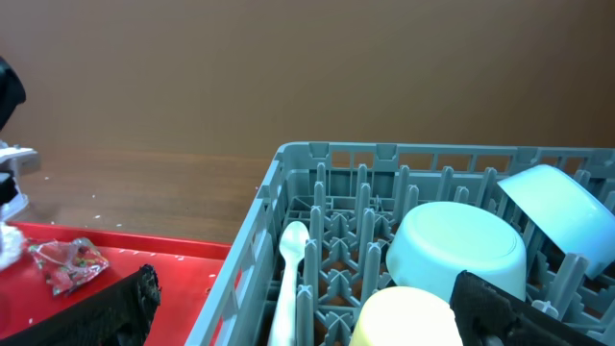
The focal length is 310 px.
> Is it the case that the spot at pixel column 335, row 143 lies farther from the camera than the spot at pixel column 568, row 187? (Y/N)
Y
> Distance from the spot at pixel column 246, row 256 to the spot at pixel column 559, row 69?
581 mm
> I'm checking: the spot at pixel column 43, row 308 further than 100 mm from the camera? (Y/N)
Y
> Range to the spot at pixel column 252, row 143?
657 mm
